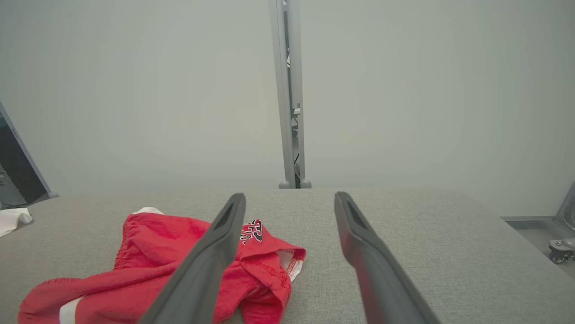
How far away does the garment at (x=161, y=256) sit from the point where this was shot? Reply in plain English.
The picture puts the garment at (x=161, y=256) at a depth of 25.8 centimeters.

how far apart the point at (x=64, y=84) and the garment at (x=161, y=256)
Reply in plain English.
The distance from the point at (x=64, y=84) to the garment at (x=161, y=256) is 81.0 centimeters.

what is distance of the point at (x=248, y=46) to the camera
Reply in plain English.
From the lens, the point at (x=248, y=46) is about 61.7 centimeters away.

Where along the depth axis is the point at (x=64, y=84), counting from the camera? Reply in plain English.
The picture puts the point at (x=64, y=84) at a depth of 68.1 centimeters.

Estimate how far from the lens the point at (x=83, y=289) is. Reply in plain English.
The distance from the camera to the point at (x=83, y=289) is 19.8 centimeters.

Tell me how far into the scene the point at (x=217, y=227) sits, measured from the camera. Reply in plain English.
From the lens, the point at (x=217, y=227) is about 8.5 centimeters away.

Along the viewing direction, how far away is the point at (x=208, y=24)? Reply in plain English.
In camera coordinates, the point at (x=208, y=24) has a depth of 59.9 centimeters.

Kindly provide the distance between the point at (x=83, y=289) and the point at (x=217, y=227). Reply in plain English.
The straight-line distance between the point at (x=83, y=289) and the point at (x=217, y=227) is 21.7 centimeters.

